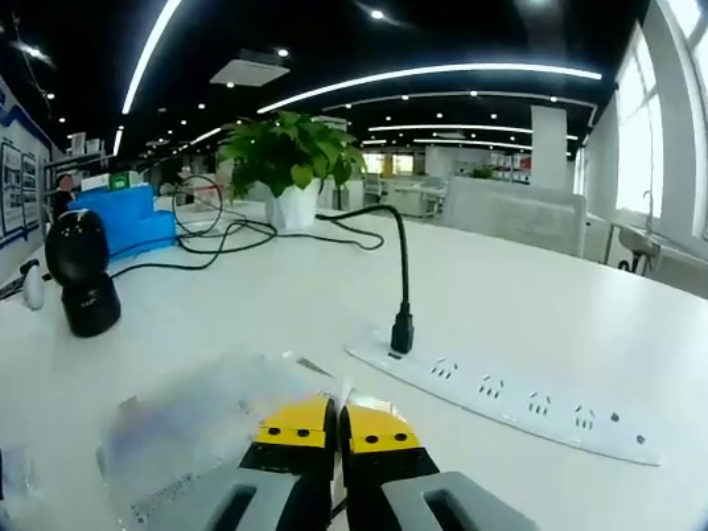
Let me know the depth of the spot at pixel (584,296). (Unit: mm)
325mm.
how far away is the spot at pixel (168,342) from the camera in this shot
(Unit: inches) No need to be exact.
9in.
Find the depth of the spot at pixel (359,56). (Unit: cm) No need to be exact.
318cm.
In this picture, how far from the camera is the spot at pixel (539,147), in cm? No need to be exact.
373cm.
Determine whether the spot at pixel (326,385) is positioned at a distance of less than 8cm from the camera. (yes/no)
No.
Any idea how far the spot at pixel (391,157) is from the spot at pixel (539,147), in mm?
2763mm.
